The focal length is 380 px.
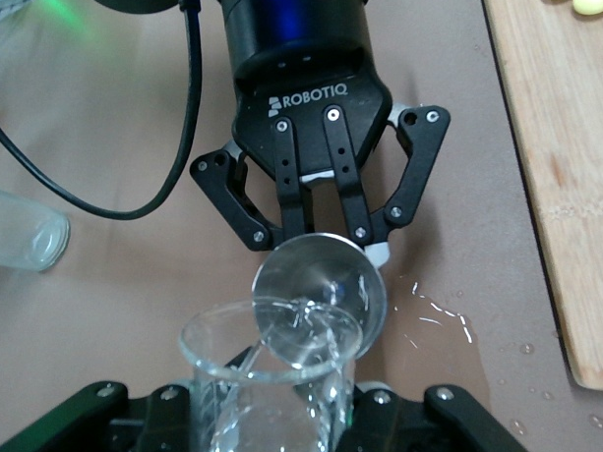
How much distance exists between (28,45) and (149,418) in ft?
2.44

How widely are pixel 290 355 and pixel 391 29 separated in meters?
0.30

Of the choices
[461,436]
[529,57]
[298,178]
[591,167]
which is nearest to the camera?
[461,436]

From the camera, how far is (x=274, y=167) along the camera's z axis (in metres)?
0.20

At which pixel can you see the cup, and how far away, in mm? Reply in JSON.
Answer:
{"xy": [321, 296], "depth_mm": 162}

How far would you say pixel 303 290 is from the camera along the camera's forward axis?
164mm

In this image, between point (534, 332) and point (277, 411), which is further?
point (534, 332)

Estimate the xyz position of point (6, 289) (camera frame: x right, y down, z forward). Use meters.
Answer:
(-0.336, 0.072, 0.437)

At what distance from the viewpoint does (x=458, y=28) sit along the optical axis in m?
0.30

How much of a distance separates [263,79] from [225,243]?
0.531 ft

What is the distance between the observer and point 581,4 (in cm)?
23.9

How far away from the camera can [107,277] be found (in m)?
0.37

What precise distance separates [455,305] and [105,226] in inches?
13.64

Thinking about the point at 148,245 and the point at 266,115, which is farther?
the point at 148,245

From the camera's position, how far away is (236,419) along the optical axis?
0.10 metres

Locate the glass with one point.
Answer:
(269, 380)

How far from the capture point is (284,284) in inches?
6.32

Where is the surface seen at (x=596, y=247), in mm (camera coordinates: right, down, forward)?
(159, 11, 200)

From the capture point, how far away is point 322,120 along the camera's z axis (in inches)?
7.66
